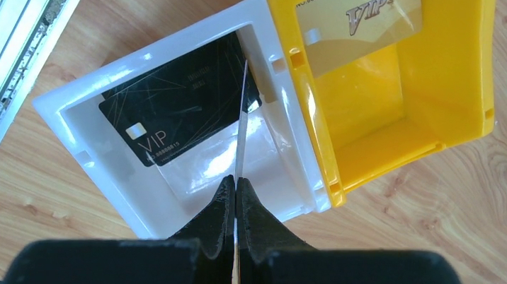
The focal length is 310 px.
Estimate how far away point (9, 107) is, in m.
0.230
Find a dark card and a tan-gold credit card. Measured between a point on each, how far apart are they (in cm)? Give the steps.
Dark card: pixel (168, 109), depth: about 19.5 cm
Tan-gold credit card: pixel (362, 16), depth: about 19.2 cm
Difference across the image: about 13.6 cm
Depth difference = 19.5 - 19.2 = 0.3 cm
Distance = sqrt(difference across the image^2 + depth difference^2) = sqrt(13.6^2 + 0.3^2) = 13.6 cm
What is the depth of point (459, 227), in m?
0.373
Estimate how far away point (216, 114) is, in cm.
20.4
